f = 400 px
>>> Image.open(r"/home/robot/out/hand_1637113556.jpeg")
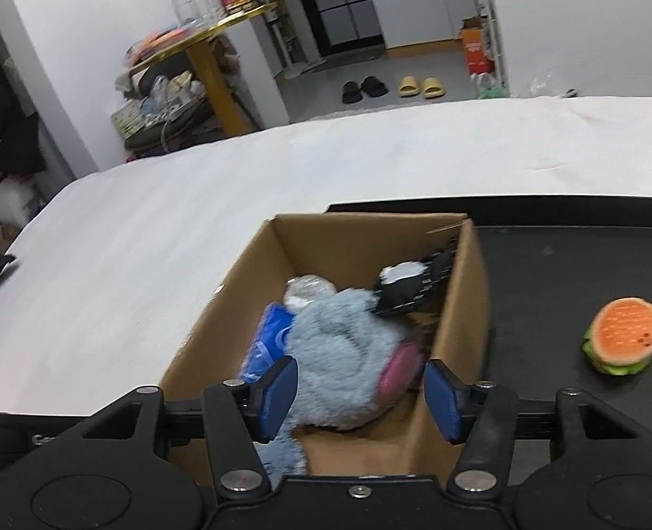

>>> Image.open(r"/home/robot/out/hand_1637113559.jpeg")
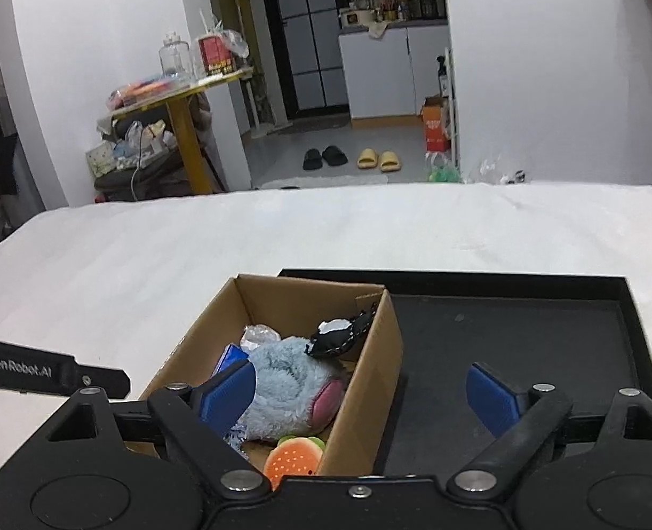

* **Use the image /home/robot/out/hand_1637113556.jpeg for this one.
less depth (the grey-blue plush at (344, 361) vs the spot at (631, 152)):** grey-blue plush at (344, 361)
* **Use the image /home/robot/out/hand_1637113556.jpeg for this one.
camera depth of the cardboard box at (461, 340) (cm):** 19.3
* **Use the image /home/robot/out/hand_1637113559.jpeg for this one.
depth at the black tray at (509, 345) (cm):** 35.0
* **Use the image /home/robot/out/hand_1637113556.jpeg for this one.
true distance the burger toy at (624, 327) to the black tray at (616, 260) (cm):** 9.4
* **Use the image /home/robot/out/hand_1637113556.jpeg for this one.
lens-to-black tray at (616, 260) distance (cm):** 26.7
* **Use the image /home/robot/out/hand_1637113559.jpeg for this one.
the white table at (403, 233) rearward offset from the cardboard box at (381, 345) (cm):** 30.7
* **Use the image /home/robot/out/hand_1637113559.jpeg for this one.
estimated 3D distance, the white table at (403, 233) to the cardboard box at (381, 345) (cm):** 33.3
